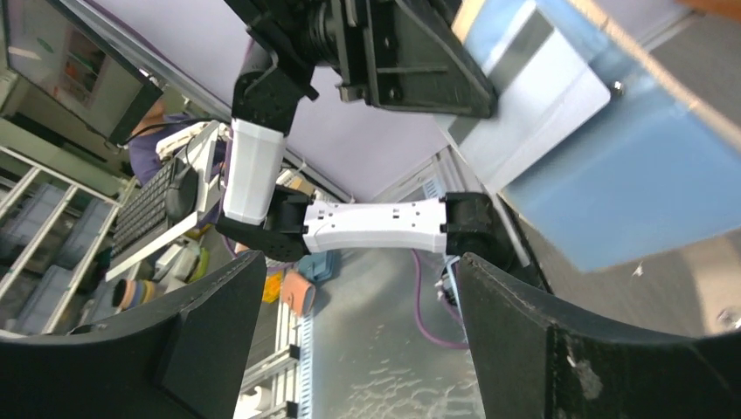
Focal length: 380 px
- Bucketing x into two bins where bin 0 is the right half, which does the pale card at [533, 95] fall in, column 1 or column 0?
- column 0
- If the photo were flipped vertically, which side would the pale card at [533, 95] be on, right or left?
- right
